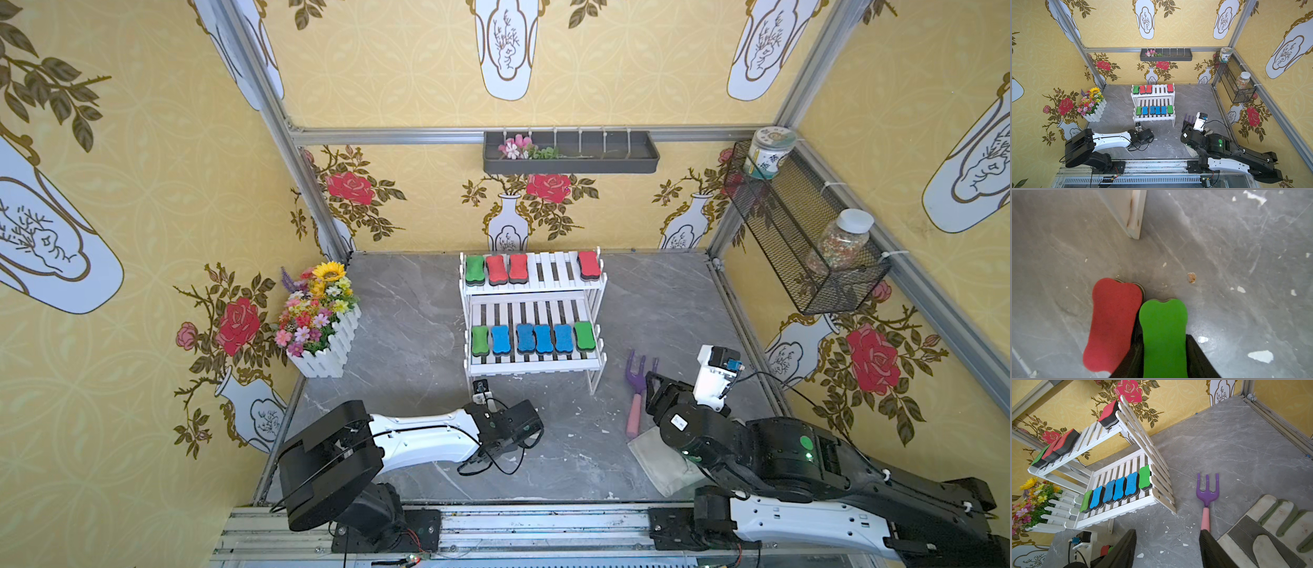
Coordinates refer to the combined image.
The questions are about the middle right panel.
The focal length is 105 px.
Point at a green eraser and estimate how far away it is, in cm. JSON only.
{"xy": [1163, 316], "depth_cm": 8.4}
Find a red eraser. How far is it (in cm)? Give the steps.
Pixel: (1114, 320)
Edges: (1091, 323), (1133, 329)
Span in the image = sqrt((1133 - 1091)**2 + (329 - 323)**2) = 42 px
Real span ~ 3.5 cm
Depth = focal length * real span / span in the image = 105 * 3.5 / 42 = 8.8 cm
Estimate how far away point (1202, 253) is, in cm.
10.5
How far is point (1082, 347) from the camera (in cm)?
10.4
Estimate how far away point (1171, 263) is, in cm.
10.4
